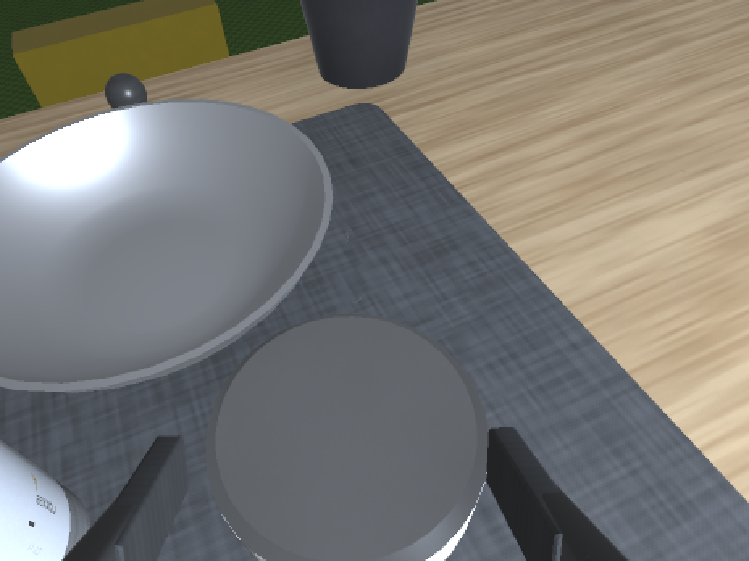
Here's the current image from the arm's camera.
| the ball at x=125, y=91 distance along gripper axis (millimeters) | 226 |
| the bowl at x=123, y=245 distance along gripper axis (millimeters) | 134 |
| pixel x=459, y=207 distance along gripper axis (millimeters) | 142 |
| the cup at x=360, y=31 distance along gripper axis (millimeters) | 215 |
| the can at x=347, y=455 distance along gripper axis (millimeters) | 12 |
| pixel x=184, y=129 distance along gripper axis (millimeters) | 162 |
